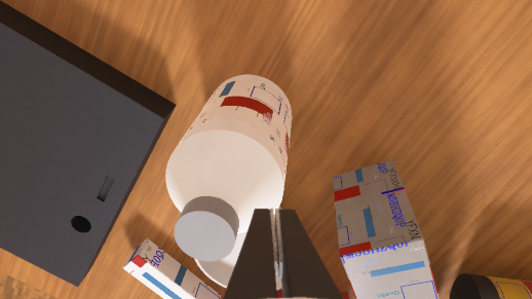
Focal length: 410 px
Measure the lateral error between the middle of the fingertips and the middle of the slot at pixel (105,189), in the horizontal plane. around 0.19 meters
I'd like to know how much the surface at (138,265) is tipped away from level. around 0 degrees
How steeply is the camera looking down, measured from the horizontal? around 64 degrees
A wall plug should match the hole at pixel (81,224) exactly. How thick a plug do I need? around 0.02 meters
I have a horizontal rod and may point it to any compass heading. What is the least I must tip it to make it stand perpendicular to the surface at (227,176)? around 34 degrees
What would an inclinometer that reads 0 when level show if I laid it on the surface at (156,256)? around 90 degrees
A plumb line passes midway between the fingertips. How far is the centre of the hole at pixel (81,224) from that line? around 0.23 meters
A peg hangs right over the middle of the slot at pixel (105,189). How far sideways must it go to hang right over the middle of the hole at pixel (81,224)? around 0.05 meters
